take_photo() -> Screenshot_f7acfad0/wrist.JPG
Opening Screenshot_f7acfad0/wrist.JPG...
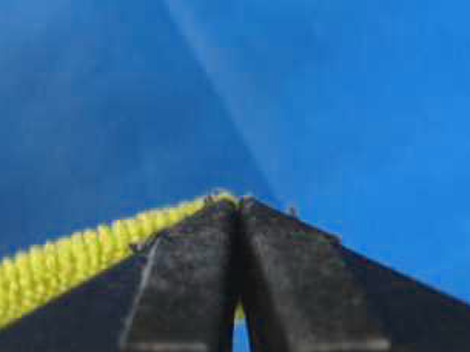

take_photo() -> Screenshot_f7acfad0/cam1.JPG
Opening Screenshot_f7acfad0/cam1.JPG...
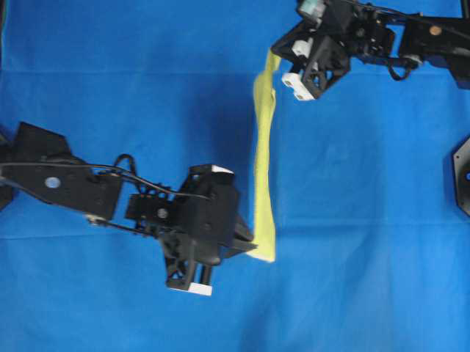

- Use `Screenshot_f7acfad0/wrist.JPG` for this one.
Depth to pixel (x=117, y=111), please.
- approximately 333 mm
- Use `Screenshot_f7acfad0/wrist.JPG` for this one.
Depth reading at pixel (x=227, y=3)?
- approximately 344 mm
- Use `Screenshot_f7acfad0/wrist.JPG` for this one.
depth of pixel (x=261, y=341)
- approximately 131 mm
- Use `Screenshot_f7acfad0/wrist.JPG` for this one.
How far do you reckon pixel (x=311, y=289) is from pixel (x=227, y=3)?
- approximately 247 mm
